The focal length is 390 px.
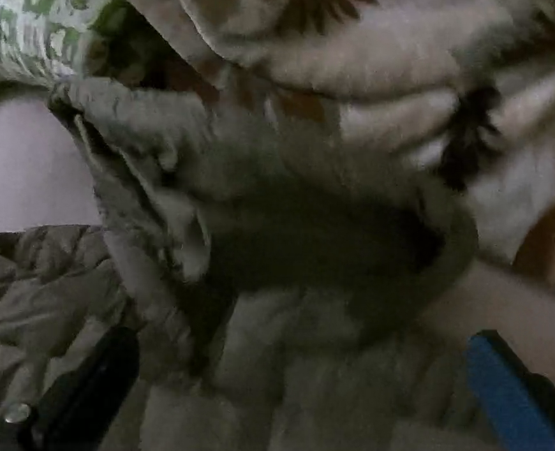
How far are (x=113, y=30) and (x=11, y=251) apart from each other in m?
0.216

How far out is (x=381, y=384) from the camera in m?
0.264

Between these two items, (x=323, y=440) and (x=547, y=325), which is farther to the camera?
(x=547, y=325)

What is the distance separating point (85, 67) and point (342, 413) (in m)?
0.333

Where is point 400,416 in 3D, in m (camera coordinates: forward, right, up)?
(0.251, 0.086, -0.137)

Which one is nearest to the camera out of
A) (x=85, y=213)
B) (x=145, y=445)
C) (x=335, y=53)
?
(x=145, y=445)

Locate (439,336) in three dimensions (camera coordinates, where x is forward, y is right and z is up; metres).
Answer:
(0.308, 0.136, -0.095)

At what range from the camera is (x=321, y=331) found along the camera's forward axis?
0.901 feet

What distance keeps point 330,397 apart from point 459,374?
4.06 inches

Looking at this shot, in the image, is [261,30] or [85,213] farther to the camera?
[85,213]

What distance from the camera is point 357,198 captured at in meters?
0.134

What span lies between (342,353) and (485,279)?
175mm

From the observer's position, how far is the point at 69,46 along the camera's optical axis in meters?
0.268

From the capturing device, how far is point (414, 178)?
0.444 feet

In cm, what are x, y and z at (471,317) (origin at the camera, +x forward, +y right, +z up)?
(32.4, 17.6, -8.6)

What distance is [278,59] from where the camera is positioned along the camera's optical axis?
0.969ft

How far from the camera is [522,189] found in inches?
11.51

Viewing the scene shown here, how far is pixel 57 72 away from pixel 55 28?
0.041m

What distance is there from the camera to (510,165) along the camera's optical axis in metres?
0.288

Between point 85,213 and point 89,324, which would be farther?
point 85,213

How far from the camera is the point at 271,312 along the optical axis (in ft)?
0.931

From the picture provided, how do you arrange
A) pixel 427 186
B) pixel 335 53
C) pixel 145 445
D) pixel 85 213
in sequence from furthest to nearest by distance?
pixel 85 213 > pixel 335 53 > pixel 145 445 > pixel 427 186

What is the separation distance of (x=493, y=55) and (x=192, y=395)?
0.336 m
